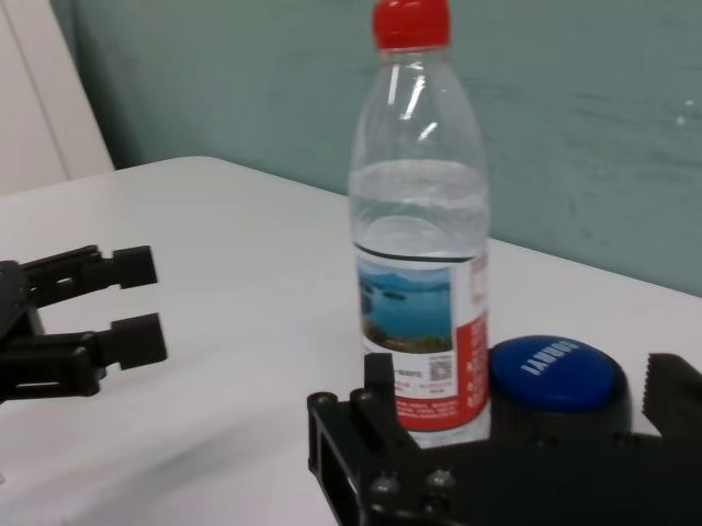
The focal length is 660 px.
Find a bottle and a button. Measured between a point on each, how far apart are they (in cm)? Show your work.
Bottle: at (422, 252), depth ≈ 27.6 cm
Button: at (557, 372), depth ≈ 31.8 cm
Gap across the image ≈ 8.8 cm
Depth gap = 31.8 - 27.6 = 4.2 cm
Straight-line distance = √(gap across the image² + depth gap²) = √(8.8² + 4.2²) = 9.8 cm
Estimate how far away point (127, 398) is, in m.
0.445
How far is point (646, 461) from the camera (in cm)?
11.2
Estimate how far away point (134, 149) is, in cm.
132.3
